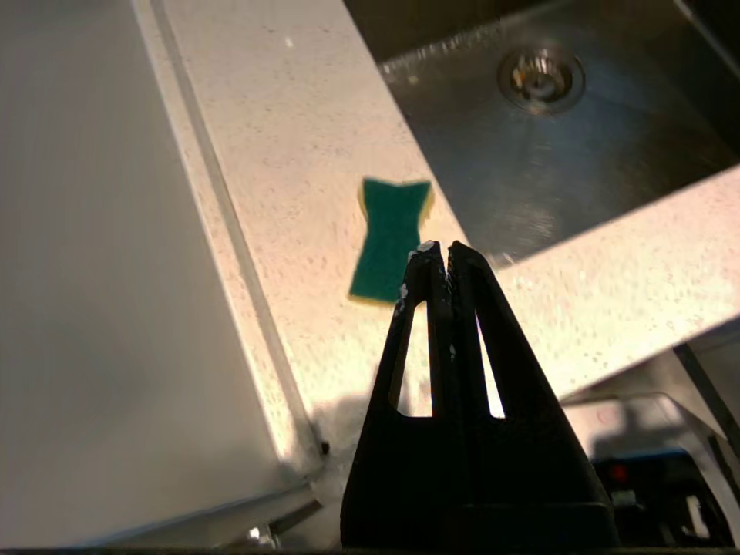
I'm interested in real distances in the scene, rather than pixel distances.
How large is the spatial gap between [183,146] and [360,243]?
146 millimetres

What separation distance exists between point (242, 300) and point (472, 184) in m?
0.41

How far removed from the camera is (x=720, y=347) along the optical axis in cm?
99.0

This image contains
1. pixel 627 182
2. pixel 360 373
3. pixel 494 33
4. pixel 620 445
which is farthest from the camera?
pixel 620 445

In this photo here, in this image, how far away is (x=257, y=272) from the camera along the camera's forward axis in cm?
37.8

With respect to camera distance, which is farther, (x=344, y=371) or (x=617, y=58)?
(x=617, y=58)

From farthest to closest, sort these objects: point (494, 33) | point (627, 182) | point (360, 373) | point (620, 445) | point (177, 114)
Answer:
point (620, 445) → point (494, 33) → point (627, 182) → point (177, 114) → point (360, 373)

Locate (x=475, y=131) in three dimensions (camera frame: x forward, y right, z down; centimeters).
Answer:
(66.8, 14.1, -19.6)

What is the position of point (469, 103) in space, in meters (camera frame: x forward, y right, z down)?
(0.684, 0.137, -0.239)

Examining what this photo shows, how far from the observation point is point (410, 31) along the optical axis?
0.68 m

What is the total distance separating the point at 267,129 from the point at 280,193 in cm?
6.2

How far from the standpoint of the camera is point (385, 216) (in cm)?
37.0

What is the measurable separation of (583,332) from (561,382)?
0.04 metres

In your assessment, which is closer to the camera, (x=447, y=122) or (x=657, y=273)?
(x=657, y=273)

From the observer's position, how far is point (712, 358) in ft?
3.39

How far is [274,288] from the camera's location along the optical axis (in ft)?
1.22

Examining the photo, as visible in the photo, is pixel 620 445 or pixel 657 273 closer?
pixel 657 273

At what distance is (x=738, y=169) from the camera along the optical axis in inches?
14.74

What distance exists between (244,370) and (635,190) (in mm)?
542

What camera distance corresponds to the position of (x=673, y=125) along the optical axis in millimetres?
640

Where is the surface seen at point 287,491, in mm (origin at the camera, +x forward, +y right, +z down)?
(291, -47, 123)

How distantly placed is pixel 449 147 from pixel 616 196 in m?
0.22

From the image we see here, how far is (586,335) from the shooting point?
34.0cm
